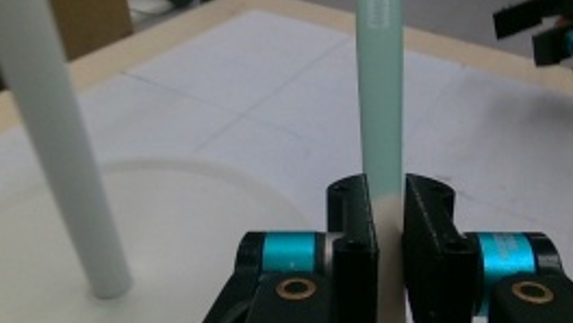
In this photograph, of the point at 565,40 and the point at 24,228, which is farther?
the point at 565,40

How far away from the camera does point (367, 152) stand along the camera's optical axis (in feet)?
0.371

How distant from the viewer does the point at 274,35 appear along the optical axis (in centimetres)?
51.0

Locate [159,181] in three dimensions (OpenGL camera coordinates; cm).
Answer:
(-7.7, -1.3, -30.1)

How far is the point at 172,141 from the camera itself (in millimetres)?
355

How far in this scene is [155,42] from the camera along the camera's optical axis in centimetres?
49.9

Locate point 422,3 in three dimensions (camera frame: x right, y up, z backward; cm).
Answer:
(78.3, 90.9, -269.4)

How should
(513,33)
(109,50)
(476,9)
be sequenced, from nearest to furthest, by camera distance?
(513,33), (109,50), (476,9)

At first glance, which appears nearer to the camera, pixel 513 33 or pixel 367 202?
pixel 367 202

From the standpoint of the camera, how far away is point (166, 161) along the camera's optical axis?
0.317 meters

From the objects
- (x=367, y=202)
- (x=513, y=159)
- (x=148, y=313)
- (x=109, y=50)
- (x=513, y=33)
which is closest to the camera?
(x=367, y=202)

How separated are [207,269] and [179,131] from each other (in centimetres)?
14.9

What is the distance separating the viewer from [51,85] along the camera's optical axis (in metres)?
0.170

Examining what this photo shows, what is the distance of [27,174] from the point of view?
0.325 meters

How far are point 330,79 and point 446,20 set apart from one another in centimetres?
229.6

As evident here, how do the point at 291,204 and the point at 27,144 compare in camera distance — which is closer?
the point at 291,204

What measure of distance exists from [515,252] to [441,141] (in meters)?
0.294

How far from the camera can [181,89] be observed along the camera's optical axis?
414 mm

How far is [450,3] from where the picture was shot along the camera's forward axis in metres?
2.704

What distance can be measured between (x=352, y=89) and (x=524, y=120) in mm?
149

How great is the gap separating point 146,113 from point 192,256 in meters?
0.170

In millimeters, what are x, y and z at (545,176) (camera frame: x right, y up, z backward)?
(187, -11, -321)

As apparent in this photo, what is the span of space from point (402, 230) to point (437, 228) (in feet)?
0.080
